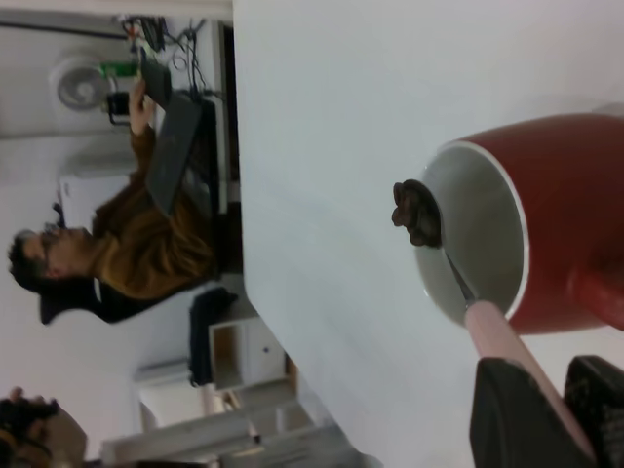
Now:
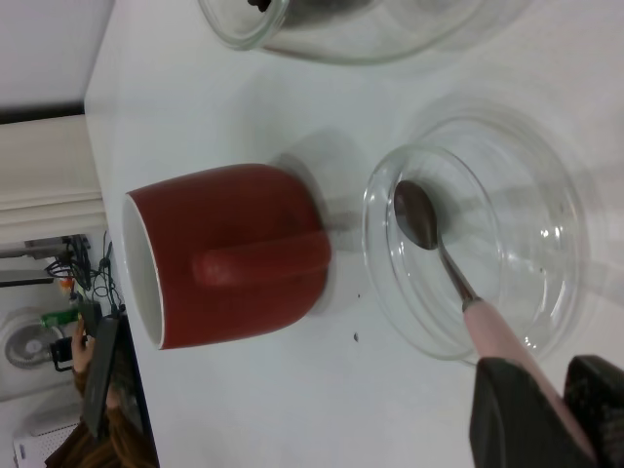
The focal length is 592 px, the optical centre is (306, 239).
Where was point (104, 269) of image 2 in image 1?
[188, 42]
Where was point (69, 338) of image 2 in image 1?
[126, 94]
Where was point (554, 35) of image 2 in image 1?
out of view
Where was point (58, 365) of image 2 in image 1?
[113, 117]
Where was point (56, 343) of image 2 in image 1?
[112, 96]
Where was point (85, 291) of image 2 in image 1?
[153, 51]
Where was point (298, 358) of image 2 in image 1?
hidden
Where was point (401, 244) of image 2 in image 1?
out of view
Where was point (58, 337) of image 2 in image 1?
[112, 88]
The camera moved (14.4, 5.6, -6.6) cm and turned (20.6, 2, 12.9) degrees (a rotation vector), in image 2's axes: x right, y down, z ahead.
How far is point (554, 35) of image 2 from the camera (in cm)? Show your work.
Match in image 1: out of view, so can't triangulate
Estimated depth ≈ 16.9 cm
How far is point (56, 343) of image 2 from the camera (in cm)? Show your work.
Match in image 1: (112, 96)
Lens distortion: small
Without the rotation = (112, 96) rotated by (-20.6, -2, -12.9) degrees = (87, 359)
Parallax in x = 87 - 56 = 31 px
Pixels from centre = 87 - 306 = -219 px
Depth = (focal length * move right - pixels from centre * move ahead) / parallax = (592 * 14.4 - (-219) * (-6.6)) / 31 = (8524.8 - 1445.4) / 31 = 7079.4 / 31 = 228.4 cm
